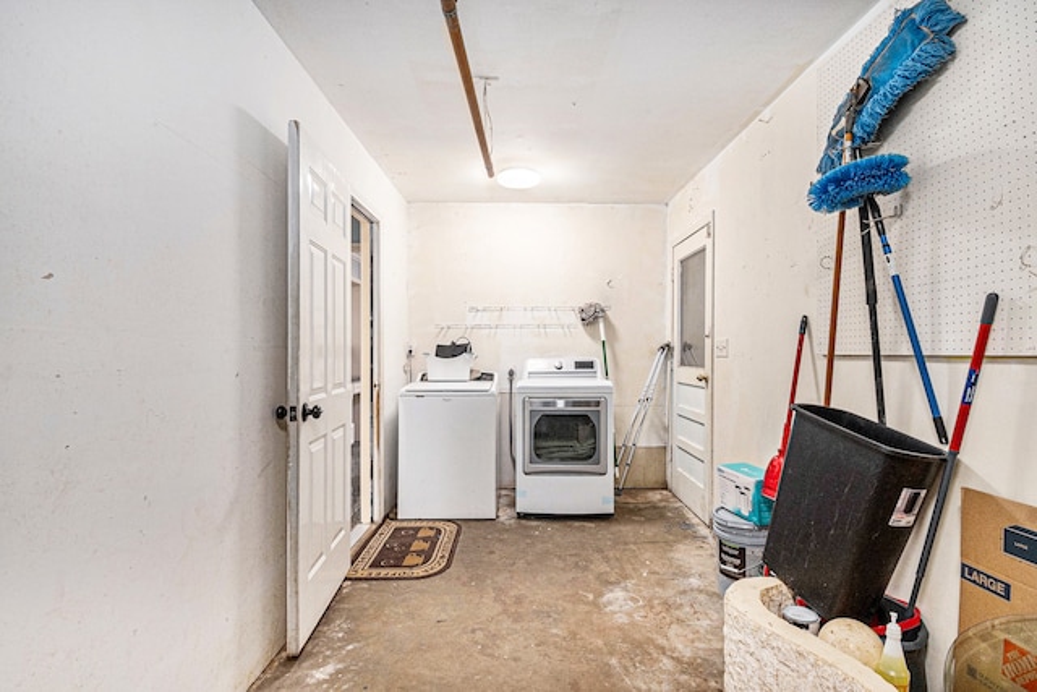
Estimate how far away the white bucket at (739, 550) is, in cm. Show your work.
Edges: (716, 508), (725, 590)
True size ≈ 35.3 cm
Size in the image = √((725 − 716)² + (590 − 508)²) = 82 px
Focal length ≈ 490 px
Depth = focal length × true size ÷ size in the image = 490 × 35.3 ÷ 82 = 210.9 cm
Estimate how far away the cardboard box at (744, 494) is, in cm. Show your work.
Edges: (746, 463), (746, 521)
True size ≈ 26.1 cm
Size in the image = 521 − 463 = 58 px
Depth = focal length × true size ÷ size in the image = 490 × 26.1 ÷ 58 = 220.5 cm
